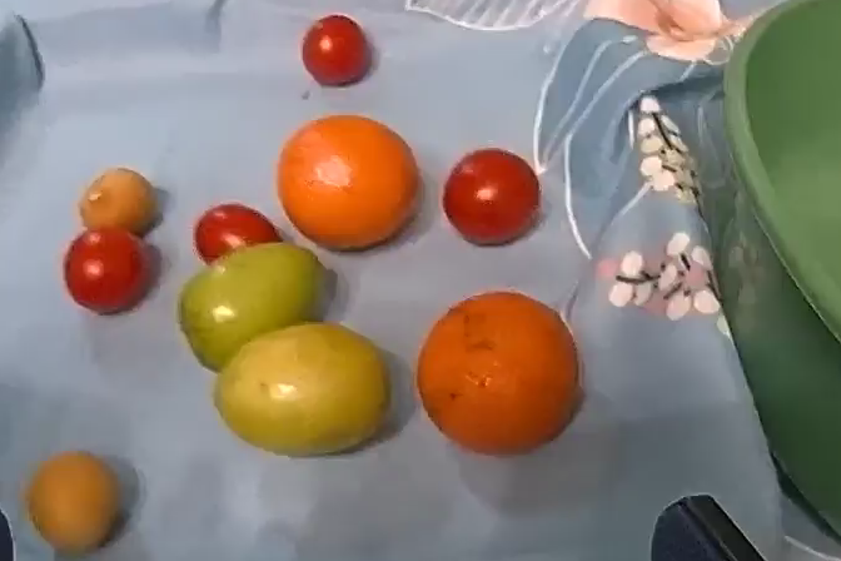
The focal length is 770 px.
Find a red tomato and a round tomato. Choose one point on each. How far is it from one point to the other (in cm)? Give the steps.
Red tomato: pixel (494, 190), depth ≈ 23.7 cm
Round tomato: pixel (223, 229), depth ≈ 24.3 cm
Offset across the image ≈ 8.6 cm
Depth offset = 24.3 - 23.7 = 0.6 cm
Straight-line distance = sqrt(offset across the image^2 + depth offset^2) = sqrt(8.6^2 + 0.6^2) = 8.6 cm
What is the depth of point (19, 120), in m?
0.328
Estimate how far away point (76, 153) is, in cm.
31.0
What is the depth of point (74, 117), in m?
0.328
